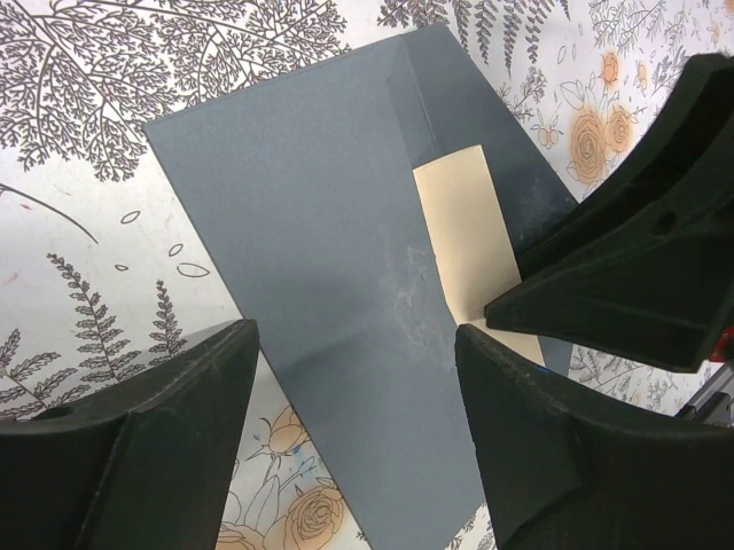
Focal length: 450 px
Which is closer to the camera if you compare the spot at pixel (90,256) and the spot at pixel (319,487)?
spot at pixel (90,256)
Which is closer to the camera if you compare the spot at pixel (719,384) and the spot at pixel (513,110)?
spot at pixel (513,110)
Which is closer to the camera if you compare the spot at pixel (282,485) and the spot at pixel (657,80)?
spot at pixel (282,485)
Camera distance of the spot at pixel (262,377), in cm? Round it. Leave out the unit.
16
